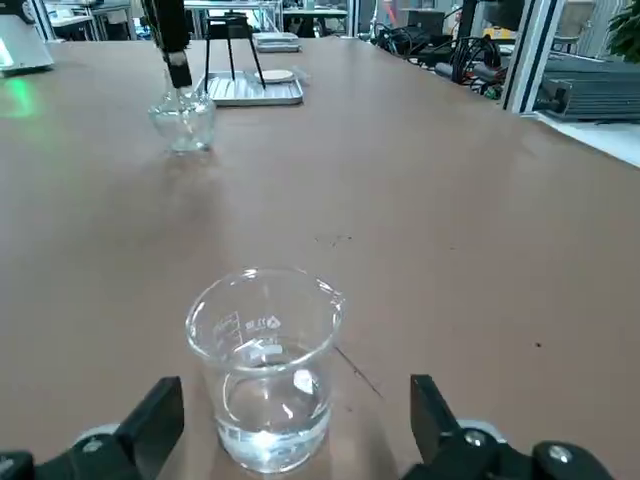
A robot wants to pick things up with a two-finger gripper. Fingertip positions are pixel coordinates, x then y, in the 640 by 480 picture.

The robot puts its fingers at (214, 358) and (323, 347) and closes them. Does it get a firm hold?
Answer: No

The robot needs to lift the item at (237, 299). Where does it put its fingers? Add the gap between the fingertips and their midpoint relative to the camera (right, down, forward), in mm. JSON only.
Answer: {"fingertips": [[166, 370], [366, 343]], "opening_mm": 86, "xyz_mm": [-22, 49, 166]}

